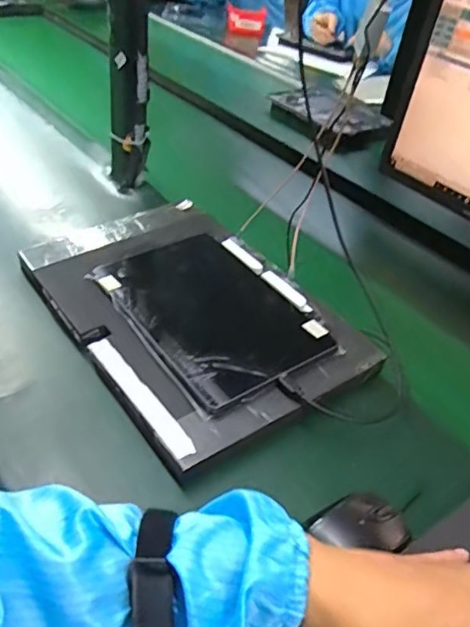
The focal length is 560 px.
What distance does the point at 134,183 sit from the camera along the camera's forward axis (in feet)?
2.84

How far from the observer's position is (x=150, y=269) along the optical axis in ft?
2.18

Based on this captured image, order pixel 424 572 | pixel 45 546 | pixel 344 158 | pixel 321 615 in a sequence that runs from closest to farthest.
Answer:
pixel 45 546 → pixel 321 615 → pixel 424 572 → pixel 344 158

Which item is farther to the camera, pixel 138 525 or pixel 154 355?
pixel 154 355

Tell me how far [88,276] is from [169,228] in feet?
0.51

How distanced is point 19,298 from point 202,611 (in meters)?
0.47

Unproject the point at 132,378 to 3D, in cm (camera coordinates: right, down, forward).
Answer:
(-10.2, 6.5, 55.7)

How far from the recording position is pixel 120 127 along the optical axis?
0.83 m

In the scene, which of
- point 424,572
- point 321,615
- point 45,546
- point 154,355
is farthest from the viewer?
point 154,355

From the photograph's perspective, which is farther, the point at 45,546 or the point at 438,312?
the point at 438,312

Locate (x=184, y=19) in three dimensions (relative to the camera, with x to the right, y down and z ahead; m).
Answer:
(-0.170, -0.979, 1.860)

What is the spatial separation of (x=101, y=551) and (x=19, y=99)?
3.229ft

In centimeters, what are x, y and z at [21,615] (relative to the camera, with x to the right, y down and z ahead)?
(-11.3, 16.0, 29.2)

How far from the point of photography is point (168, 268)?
0.66 m

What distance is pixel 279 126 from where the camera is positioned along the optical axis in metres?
1.25

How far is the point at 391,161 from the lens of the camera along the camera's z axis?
885 millimetres

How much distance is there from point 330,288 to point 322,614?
2.388 ft

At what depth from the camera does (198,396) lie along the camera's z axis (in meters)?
0.53

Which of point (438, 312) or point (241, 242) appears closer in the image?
point (241, 242)

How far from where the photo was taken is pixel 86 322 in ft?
1.98

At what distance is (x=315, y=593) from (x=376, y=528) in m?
0.13

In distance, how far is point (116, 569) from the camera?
1.027 ft

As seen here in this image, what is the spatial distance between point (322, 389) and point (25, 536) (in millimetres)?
340
